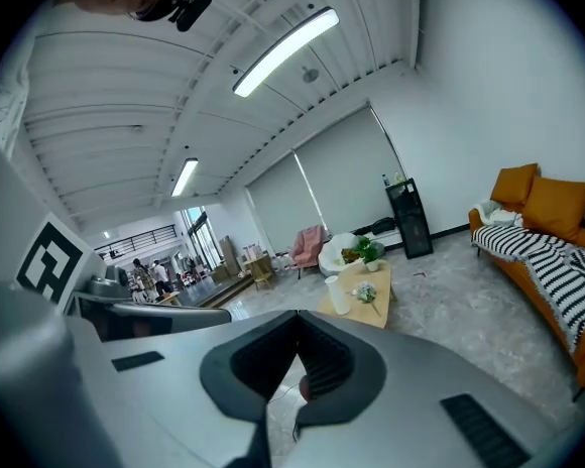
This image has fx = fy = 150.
Question: What's the range from the camera to the surface at (413, 120) in metres? Answer in a sentence.
Answer: The depth is 1.64 m.

Question: How far from the camera would you say the surface at (324, 125) is in metres? Tell me briefly.
Answer: Maybe 2.48 m.

Question: Depth to the surface at (166, 153), please. Give it in metres. Answer in a sentence.
Answer: I'd estimate 1.80 m.

Question: What's the camera depth reading for the surface at (201, 189) in metres? Answer in a sentence.
Answer: Its depth is about 3.72 m.

Question: Looking at this photo, what's the depth of the vase at pixel (333, 293) in metres? Tell me briefly.
Answer: Maybe 0.86 m.

Question: Measure the vase at pixel (333, 293) to the surface at (253, 240), straight line. Give it in metres. Tell me briefly.
Answer: Estimated: 3.66 m.

